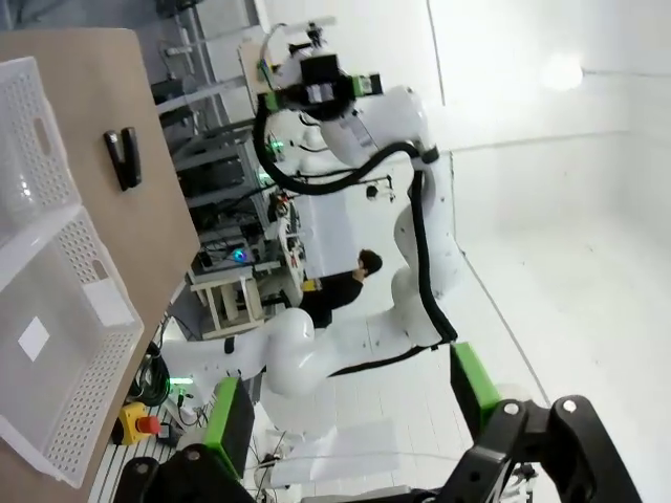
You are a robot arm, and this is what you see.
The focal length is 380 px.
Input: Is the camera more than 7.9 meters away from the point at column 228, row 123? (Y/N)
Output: N
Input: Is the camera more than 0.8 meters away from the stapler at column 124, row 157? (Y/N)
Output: N
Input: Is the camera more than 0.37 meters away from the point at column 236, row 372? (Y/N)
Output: Y
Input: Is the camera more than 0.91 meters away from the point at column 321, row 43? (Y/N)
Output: N
